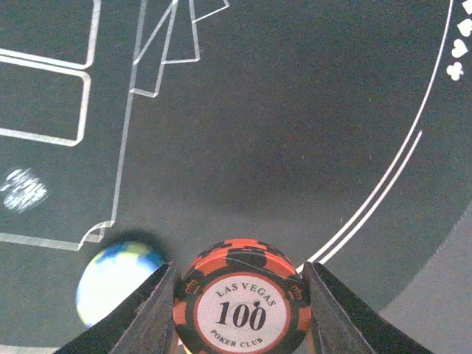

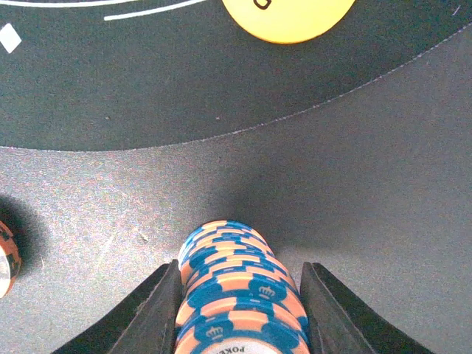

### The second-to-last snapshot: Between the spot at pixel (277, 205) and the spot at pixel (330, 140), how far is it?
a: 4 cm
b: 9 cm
a: 4 cm

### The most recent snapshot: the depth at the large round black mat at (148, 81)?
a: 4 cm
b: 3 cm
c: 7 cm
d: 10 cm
d: 10 cm

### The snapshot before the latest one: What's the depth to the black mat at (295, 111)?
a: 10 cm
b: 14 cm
b: 14 cm

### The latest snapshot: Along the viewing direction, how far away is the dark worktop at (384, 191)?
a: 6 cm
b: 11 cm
b: 11 cm

